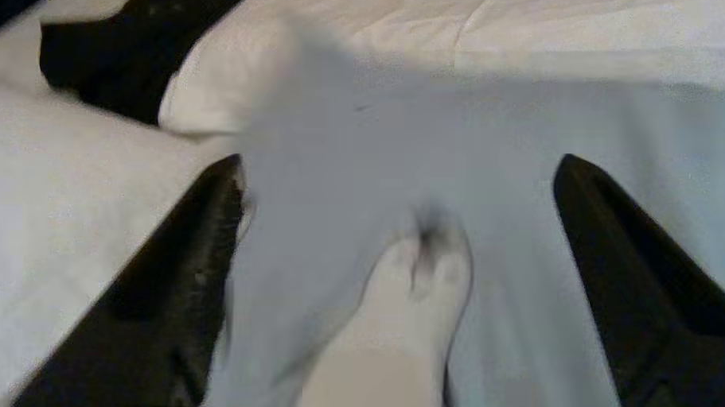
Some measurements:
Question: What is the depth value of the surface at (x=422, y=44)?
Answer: 50.2cm

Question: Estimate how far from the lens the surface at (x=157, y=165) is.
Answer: 55.5cm

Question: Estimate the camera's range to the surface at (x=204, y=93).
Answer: 63.0cm

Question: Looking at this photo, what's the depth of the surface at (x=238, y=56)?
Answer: 62.2cm

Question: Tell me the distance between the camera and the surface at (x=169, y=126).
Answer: 64.8cm

